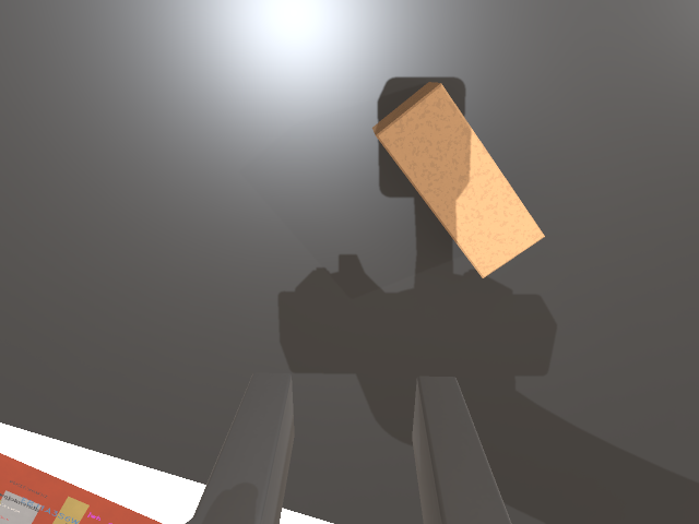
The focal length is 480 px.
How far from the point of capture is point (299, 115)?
0.212 m

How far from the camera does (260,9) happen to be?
0.646ft

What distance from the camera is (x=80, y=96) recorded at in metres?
0.209

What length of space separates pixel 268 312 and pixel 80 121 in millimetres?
122

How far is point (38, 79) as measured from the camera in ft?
0.677

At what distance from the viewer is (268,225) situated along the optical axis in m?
0.230

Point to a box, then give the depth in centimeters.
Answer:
(458, 178), 19.1 centimeters

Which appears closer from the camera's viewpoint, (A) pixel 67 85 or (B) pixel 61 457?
(A) pixel 67 85

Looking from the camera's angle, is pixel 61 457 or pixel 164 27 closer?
pixel 164 27

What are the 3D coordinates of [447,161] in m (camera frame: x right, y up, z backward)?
(0.038, 0.039, -0.189)

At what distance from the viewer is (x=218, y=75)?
20.6 cm

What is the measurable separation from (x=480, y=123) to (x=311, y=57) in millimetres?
78

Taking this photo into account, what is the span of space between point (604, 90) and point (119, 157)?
8.51 inches

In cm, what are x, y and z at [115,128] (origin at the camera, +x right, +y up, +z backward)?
(-10.4, 5.9, -21.4)

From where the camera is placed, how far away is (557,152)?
0.218 metres

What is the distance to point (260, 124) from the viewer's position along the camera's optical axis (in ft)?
0.700

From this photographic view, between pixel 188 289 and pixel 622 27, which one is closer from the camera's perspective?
pixel 622 27

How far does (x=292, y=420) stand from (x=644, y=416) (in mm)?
251
